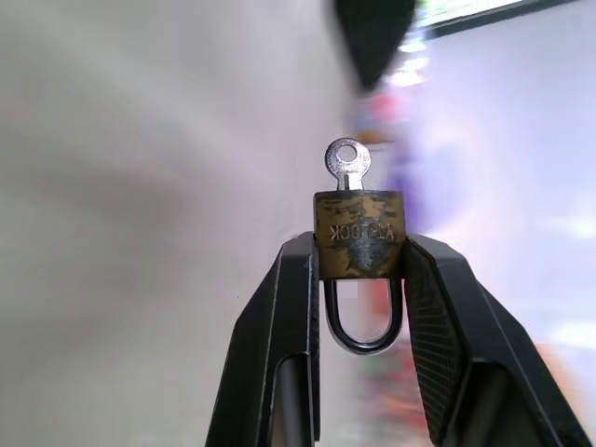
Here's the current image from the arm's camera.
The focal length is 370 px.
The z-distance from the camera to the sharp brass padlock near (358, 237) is 0.095 m.
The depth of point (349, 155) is 0.107 m.
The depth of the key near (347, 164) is 0.106 m.
